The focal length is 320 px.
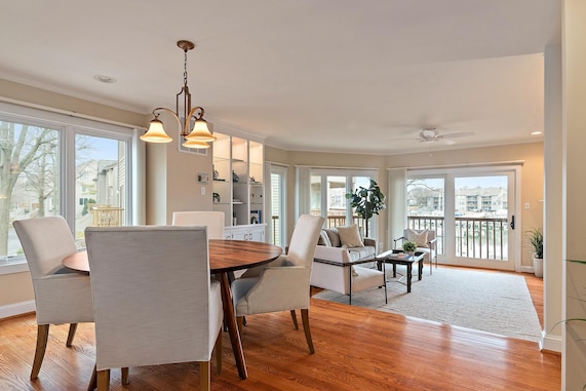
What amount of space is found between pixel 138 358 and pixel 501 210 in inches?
264

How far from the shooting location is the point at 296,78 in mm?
3187

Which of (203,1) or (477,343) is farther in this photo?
(477,343)

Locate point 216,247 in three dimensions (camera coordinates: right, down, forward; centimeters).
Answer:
(-63, 43, 266)

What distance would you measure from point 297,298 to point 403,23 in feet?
6.68

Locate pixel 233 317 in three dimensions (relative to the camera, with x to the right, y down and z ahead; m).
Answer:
(-0.40, 0.82, 2.14)

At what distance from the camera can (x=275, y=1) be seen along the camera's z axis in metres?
1.96

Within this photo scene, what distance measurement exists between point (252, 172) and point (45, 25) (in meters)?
3.49

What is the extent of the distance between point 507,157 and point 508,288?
2.67 m

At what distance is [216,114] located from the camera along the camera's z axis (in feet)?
14.7

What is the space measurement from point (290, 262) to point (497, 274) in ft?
16.0

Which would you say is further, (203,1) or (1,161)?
(1,161)

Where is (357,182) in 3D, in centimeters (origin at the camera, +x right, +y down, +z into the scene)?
(150, -30, 746)

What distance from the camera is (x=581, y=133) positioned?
62.2 inches

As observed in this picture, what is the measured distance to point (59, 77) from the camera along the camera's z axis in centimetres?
322

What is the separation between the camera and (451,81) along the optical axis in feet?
10.6

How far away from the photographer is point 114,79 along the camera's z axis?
10.6ft

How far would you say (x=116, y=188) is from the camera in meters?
4.10

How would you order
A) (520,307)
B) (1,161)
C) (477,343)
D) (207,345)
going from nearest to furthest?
(207,345), (477,343), (1,161), (520,307)

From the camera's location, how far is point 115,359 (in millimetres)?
1524

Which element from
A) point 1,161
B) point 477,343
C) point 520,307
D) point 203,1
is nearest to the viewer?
point 203,1

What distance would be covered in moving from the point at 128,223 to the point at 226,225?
1317mm

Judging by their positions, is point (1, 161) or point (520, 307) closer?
point (1, 161)
